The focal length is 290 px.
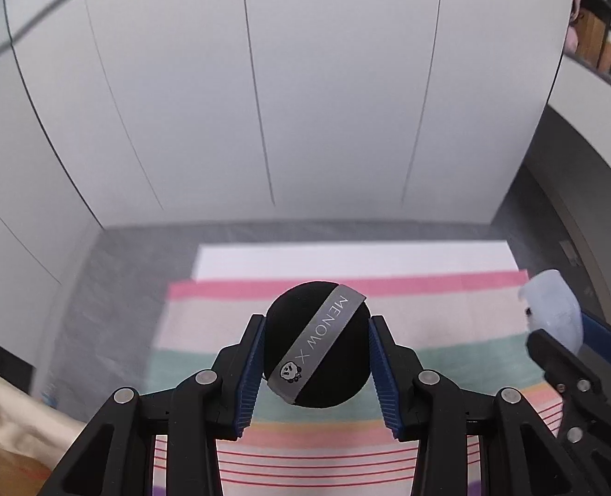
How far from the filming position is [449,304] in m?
0.363

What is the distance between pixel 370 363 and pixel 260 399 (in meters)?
0.248

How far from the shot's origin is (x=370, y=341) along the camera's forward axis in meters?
0.109

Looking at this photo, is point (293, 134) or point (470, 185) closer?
point (293, 134)

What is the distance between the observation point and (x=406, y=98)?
666mm

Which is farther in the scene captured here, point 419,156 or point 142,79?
point 419,156

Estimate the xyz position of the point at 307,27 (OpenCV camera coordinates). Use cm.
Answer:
(-0.1, -52.5, 52.9)

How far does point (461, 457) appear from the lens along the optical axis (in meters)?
0.044

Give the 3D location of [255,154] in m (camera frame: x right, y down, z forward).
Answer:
(-0.154, -0.290, 0.840)

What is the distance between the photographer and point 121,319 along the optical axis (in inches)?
33.56

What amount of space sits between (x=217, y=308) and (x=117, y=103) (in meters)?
0.762

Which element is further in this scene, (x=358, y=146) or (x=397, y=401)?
(x=358, y=146)

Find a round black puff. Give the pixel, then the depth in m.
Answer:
(317, 346), 0.107 m

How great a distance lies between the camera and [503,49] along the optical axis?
48.3cm

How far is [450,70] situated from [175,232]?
1.116 m

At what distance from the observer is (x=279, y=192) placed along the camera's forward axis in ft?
3.161

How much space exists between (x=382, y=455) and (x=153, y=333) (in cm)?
82.4

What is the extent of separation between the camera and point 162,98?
672 mm

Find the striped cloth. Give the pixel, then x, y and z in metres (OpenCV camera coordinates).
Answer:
[326,448], at (0.022, 0.225, 0.261)
